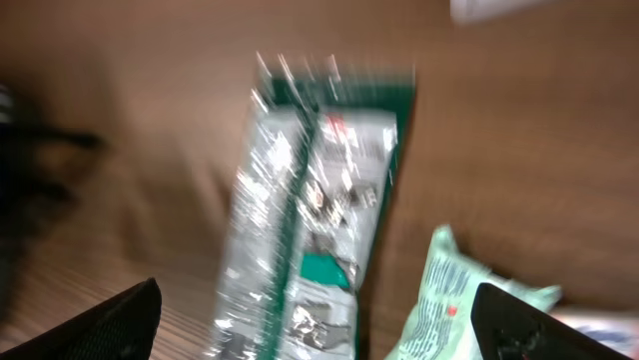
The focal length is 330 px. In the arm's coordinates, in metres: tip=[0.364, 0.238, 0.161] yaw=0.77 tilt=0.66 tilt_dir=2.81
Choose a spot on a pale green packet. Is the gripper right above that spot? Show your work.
Pale green packet: at (437, 334)
Spot straight below the gripper: (388, 256)
Offset right in the picture ≈ 0.034 m
Offset up in the picture ≈ -0.050 m
Picture right, in the arm's axes = (cos(yaw), sin(yaw)) = (cos(0.77), sin(0.77)) = (0.718, 0.696)
Picture up, in the arm's axes = (-sin(yaw), cos(yaw)) = (-0.696, 0.718)
Move = offset right × picture right + offset up × picture up = 0.034 × (0.718, 0.696) + (-0.050) × (-0.696, 0.718) = (0.059, -0.012) m
Goal = tip + move = (0.364, 0.238) + (0.059, -0.012) = (0.423, 0.226) m
Distance to move = √(0.059² + (-0.012)²) = 0.060 m
Lined up (within 0.02 m)? 0.060 ≥ 0.02, so no
